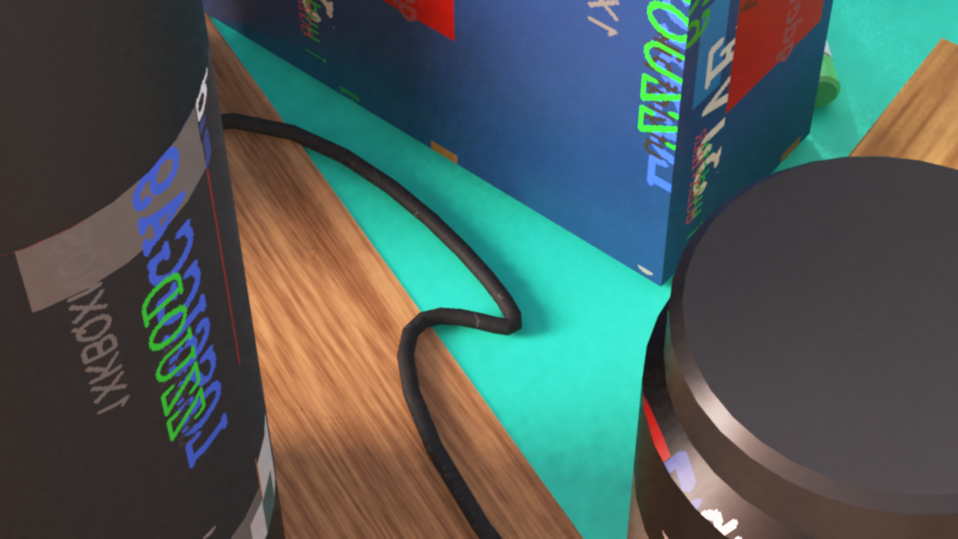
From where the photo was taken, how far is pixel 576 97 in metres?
0.42

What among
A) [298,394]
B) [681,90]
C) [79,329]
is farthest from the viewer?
[298,394]

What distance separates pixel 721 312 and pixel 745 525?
0.106 ft

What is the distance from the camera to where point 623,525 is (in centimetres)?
40.5

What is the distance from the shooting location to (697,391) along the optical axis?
0.968 feet

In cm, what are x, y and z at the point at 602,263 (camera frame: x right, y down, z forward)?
(2.8, -0.1, 44.9)

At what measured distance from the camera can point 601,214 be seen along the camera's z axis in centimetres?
44.0

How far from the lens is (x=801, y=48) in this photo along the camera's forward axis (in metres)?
0.44

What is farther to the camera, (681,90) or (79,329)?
(681,90)

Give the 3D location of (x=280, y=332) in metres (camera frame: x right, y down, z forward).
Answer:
(-0.044, 0.014, 0.436)

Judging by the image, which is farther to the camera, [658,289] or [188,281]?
[658,289]

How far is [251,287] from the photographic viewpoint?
445mm

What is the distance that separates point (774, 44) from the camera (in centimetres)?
42.3

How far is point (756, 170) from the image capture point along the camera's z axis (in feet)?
1.49

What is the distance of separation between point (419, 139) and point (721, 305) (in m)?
0.18

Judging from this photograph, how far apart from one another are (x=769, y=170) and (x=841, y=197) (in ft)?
0.48

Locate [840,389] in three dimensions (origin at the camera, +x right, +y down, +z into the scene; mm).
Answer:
(53, 18, 293)

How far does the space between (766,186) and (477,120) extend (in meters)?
0.14

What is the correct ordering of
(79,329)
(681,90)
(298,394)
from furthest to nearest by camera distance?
(298,394) → (681,90) → (79,329)

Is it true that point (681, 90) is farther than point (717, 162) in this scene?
No

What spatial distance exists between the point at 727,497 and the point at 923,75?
0.17m

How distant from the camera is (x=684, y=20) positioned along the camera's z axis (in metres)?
0.38

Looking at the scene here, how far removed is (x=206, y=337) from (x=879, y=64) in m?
0.24
